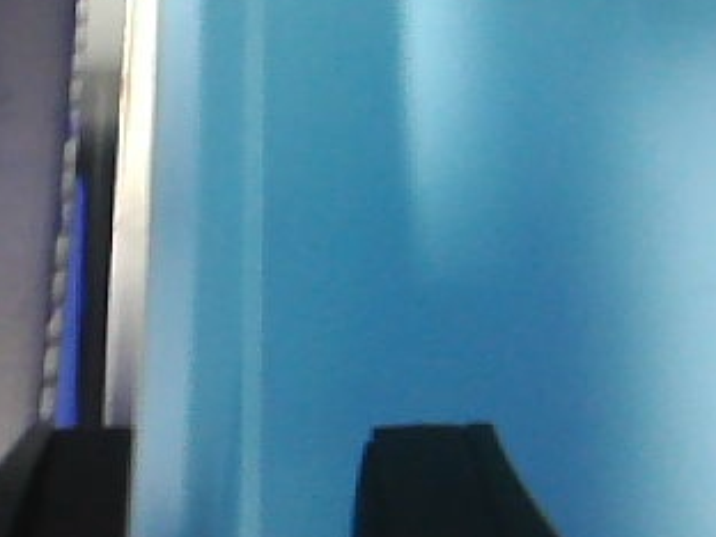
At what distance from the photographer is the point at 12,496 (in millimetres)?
97

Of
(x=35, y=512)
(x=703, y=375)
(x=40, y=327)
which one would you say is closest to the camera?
(x=35, y=512)

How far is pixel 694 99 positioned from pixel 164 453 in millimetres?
143

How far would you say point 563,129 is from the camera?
0.21 m

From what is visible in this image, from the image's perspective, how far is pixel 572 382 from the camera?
20.4cm

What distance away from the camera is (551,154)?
209mm

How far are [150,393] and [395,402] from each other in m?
0.11

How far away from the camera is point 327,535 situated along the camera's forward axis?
22.5 centimetres

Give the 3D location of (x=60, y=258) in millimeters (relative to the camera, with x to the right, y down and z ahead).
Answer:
(-90, -3, 340)

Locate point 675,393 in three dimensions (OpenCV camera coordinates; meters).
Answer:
(0.054, 0.021, 0.204)

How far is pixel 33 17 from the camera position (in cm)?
37.4

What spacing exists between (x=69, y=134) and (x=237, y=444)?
17.1cm

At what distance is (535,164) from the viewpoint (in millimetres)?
208

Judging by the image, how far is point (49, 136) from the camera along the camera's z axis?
0.35 m

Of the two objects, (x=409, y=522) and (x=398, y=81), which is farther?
(x=398, y=81)

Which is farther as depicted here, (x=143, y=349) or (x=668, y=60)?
(x=668, y=60)

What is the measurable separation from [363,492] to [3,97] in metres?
0.28

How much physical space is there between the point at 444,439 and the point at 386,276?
0.10 metres

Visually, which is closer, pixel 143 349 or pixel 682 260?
pixel 143 349

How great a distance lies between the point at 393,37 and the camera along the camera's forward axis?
214 mm

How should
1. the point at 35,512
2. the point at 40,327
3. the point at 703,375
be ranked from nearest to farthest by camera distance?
1. the point at 35,512
2. the point at 703,375
3. the point at 40,327

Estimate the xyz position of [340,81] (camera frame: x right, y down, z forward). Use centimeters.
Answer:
(-0.3, -3.6, 21.7)
